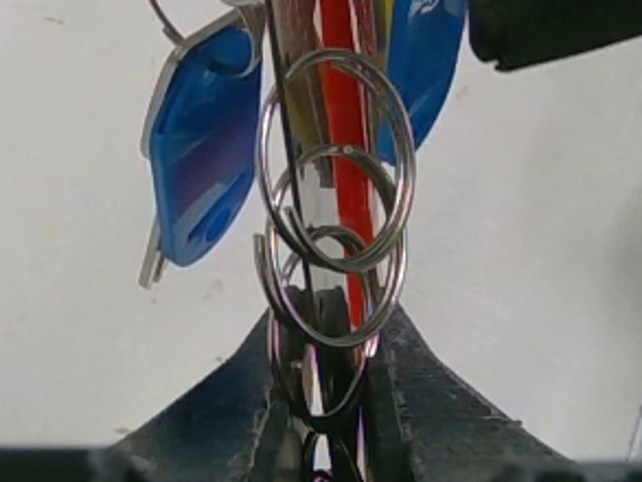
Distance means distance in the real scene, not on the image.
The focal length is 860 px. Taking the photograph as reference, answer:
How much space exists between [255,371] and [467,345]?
0.381 meters

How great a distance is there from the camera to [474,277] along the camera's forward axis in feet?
1.611

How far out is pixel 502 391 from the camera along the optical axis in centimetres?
46.3

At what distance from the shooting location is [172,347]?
449 mm

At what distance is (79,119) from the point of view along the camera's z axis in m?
0.504

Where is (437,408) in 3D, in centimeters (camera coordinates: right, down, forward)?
(1.2, 1.8, 9.1)

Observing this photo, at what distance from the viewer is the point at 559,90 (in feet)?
1.843

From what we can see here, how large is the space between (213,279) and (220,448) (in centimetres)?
39.2

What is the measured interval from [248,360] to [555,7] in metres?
0.058

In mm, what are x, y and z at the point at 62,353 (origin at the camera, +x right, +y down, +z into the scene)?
(-131, 57, 440)

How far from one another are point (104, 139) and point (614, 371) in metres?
0.318

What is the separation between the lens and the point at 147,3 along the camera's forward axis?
55.0 cm

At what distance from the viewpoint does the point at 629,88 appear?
0.571 meters

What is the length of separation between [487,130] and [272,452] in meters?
0.479

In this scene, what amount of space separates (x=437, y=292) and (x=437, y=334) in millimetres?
25

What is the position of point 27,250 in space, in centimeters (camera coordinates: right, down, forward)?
(-15.7, 0.5, 46.3)

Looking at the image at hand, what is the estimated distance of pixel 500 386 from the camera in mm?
464

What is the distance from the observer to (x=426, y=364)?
0.346 ft
